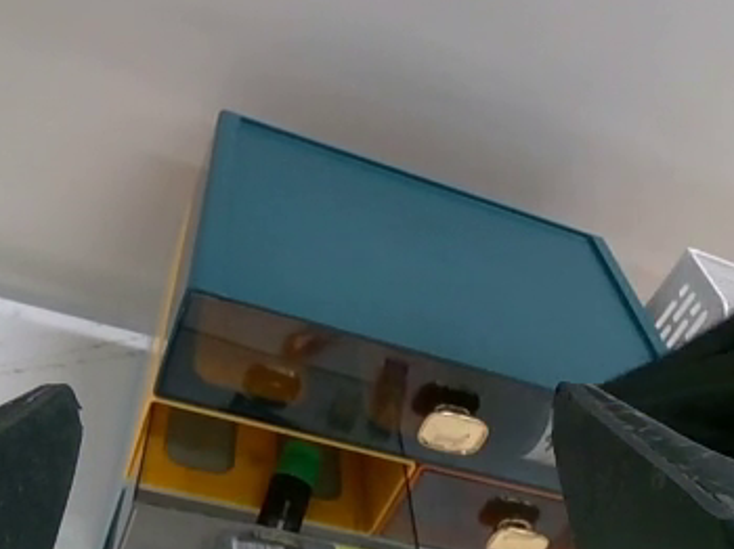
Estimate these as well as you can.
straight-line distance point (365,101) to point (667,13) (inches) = 9.5
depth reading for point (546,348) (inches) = 19.7
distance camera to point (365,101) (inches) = 26.1
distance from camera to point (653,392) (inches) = 12.0
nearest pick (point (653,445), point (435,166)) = point (653,445)
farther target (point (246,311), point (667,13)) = point (667,13)
